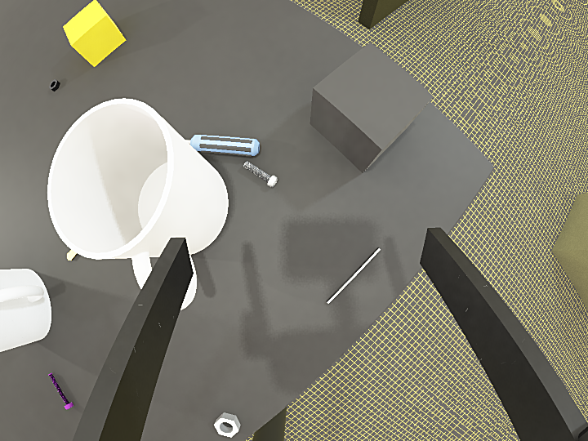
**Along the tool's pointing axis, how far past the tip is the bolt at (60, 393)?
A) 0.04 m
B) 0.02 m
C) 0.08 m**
B

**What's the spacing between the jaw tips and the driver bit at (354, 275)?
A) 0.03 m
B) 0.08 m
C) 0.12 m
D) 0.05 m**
C

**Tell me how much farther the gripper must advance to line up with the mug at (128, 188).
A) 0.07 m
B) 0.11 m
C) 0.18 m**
B

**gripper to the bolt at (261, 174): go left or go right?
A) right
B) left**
B

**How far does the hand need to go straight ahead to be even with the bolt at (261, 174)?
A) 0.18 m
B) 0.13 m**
B

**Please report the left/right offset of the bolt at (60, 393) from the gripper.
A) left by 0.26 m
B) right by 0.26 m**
A

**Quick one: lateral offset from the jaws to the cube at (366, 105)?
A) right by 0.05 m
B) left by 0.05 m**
A

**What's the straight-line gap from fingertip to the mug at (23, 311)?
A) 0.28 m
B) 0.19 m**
A

